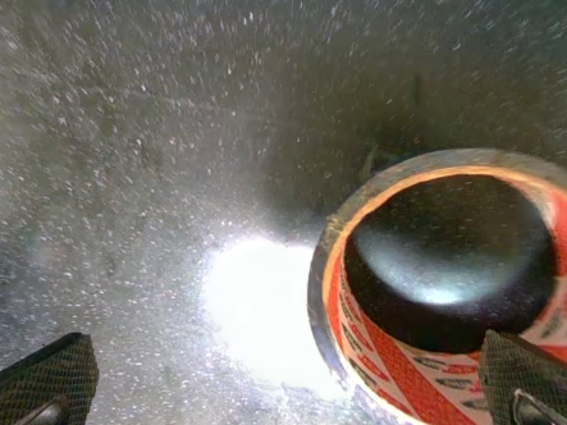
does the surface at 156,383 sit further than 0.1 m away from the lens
yep

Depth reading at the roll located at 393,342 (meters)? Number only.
0.161

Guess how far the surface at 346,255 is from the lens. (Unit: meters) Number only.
0.169

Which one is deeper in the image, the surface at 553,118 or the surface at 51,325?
surface at 51,325

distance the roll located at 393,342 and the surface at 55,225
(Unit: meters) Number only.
0.166

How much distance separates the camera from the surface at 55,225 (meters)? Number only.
0.206

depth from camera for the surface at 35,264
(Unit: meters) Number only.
0.212

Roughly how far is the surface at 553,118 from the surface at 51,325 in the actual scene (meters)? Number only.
0.242

